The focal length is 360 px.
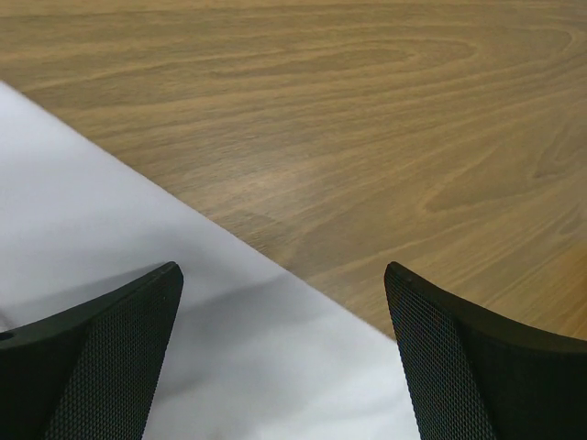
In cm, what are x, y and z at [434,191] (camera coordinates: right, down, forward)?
(9.0, -2.2, 23.3)

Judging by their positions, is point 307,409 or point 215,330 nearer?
point 215,330

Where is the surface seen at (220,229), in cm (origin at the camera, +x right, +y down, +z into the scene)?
(-3.4, 0.2, 16.3)

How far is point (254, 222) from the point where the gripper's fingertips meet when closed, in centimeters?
3.3

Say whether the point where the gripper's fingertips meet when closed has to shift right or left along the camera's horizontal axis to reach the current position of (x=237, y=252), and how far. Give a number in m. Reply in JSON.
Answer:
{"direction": "left", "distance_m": 0.021}

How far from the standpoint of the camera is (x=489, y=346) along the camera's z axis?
6.9 centimetres

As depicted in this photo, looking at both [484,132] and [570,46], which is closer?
[484,132]

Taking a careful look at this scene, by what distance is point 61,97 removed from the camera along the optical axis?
0.438 feet

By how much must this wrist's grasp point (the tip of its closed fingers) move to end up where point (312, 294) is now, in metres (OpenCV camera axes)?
(0.015, 0.018, 0.038)

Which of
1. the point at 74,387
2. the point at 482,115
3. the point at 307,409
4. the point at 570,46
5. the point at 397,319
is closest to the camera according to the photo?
the point at 74,387

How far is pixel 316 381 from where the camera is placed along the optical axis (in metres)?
0.188

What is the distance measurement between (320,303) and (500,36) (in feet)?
0.814

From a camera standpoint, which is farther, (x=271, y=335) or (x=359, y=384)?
(x=359, y=384)

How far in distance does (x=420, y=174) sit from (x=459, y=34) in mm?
109

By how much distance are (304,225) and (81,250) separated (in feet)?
0.329

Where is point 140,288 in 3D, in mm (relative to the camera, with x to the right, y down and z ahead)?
(-49, 20, 112)

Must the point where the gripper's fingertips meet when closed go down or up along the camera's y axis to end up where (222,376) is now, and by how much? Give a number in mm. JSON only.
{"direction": "down", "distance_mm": 51}

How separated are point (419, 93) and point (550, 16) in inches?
7.43

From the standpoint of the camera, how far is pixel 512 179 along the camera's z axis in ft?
0.912

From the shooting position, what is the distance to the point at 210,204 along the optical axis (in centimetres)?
16.1

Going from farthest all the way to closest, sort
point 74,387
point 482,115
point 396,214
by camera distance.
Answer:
point 482,115 > point 396,214 > point 74,387

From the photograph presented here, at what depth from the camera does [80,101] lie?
0.136 meters

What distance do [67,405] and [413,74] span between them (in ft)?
0.768

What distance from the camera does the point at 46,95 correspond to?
13.1 centimetres

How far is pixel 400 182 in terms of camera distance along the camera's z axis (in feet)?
0.716

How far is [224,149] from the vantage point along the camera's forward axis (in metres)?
0.164

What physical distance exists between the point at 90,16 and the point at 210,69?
0.049 metres
